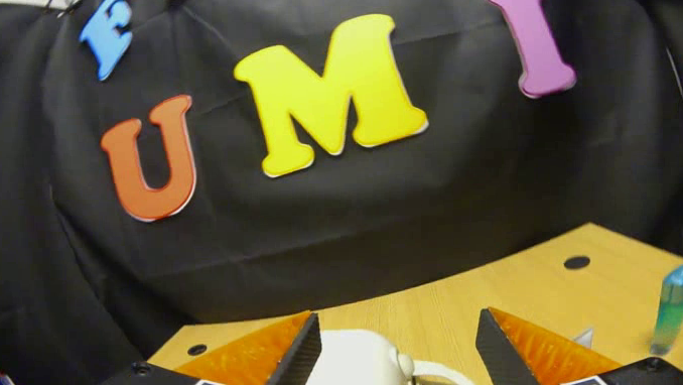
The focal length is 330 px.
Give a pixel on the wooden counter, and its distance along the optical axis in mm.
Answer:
(526, 286), 493 mm

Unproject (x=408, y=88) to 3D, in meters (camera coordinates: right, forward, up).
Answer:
(0.116, 0.540, 0.215)

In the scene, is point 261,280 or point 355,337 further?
point 261,280

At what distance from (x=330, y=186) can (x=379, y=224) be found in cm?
12.1

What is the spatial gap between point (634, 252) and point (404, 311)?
48.4 centimetres

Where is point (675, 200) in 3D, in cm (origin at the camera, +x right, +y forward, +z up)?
(83.5, 47.5, -3.8)

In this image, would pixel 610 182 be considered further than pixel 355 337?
Yes

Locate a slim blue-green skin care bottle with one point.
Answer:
[673,306]

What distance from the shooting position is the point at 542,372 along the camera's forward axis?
72mm

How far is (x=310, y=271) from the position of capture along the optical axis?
638 mm

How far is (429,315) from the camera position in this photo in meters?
0.527

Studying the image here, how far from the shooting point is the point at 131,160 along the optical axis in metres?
0.656

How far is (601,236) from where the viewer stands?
527 mm

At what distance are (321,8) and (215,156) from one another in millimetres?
400

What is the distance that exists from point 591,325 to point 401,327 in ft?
1.067

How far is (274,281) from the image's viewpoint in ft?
2.142

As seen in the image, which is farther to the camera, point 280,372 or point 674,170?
point 674,170

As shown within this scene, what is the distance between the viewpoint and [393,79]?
541 millimetres

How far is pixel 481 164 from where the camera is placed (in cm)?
54.8
